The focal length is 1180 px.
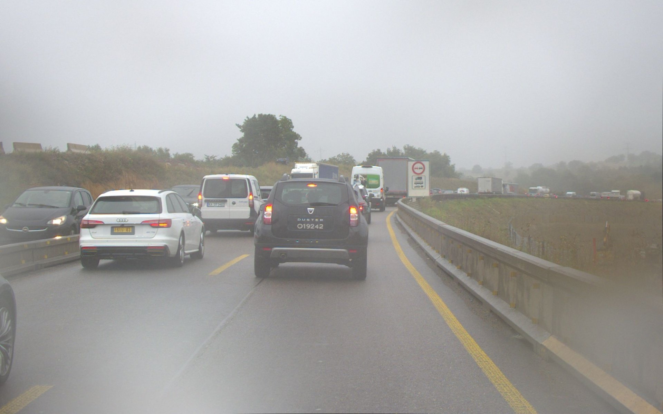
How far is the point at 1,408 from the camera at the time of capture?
7.96 meters

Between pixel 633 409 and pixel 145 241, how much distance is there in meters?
13.7

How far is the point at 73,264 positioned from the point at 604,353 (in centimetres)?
1303

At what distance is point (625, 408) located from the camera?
7803 millimetres

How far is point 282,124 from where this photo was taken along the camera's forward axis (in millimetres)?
18161

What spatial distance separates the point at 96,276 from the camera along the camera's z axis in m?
20.1

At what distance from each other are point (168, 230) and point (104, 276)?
132 centimetres

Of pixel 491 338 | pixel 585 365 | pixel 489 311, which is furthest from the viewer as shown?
pixel 489 311

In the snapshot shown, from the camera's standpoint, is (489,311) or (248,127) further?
(248,127)

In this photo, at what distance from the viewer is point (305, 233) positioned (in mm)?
18124

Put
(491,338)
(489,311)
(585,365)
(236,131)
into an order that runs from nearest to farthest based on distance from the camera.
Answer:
1. (585,365)
2. (491,338)
3. (489,311)
4. (236,131)

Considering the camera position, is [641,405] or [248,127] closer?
[641,405]

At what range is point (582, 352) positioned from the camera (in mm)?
9507

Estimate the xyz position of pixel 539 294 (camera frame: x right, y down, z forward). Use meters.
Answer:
(2.05, 0.89, 11.55)

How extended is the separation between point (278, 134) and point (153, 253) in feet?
11.6

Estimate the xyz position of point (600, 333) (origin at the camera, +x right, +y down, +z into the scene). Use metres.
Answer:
(1.97, 0.94, 8.60)

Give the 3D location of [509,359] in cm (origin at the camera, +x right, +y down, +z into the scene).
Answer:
(162, 140, 1064)

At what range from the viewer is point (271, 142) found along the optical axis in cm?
1808

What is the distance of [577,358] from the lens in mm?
9434

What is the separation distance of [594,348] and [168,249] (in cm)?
1206

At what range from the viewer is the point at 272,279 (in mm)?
18250

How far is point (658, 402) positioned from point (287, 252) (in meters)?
11.3

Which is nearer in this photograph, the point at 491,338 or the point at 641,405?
the point at 641,405
